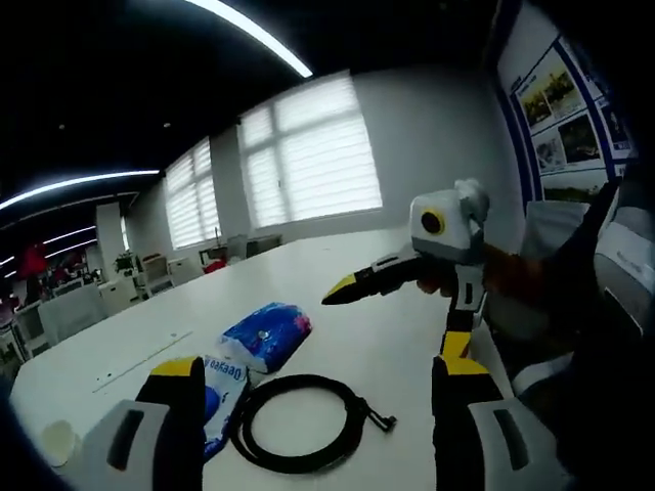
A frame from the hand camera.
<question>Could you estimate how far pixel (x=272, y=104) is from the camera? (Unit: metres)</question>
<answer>2.239</answer>
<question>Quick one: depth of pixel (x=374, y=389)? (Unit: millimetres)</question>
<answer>209</answer>
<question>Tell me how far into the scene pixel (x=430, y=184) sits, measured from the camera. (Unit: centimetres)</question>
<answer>179.5</answer>
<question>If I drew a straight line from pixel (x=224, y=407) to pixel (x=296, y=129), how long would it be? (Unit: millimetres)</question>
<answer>2673</answer>
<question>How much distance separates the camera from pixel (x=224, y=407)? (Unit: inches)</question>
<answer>7.4</answer>
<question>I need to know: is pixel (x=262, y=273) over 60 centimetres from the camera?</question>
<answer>yes</answer>
